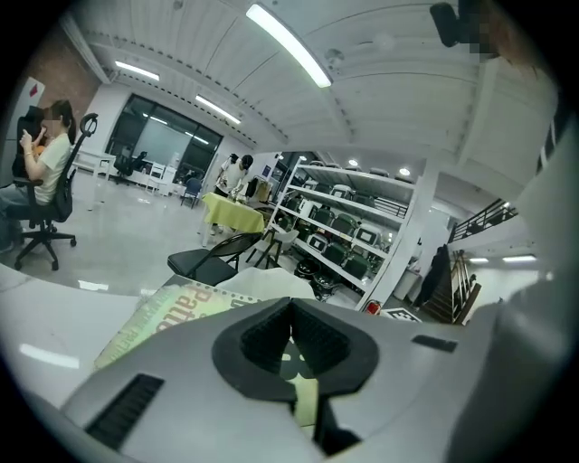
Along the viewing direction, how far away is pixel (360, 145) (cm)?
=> 216.8
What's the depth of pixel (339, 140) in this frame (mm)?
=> 2460
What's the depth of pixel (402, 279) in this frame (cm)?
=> 268.2
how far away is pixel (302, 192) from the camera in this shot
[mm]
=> 2378
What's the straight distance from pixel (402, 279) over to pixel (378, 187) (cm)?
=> 250.6
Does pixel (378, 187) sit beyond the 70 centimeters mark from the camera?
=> yes
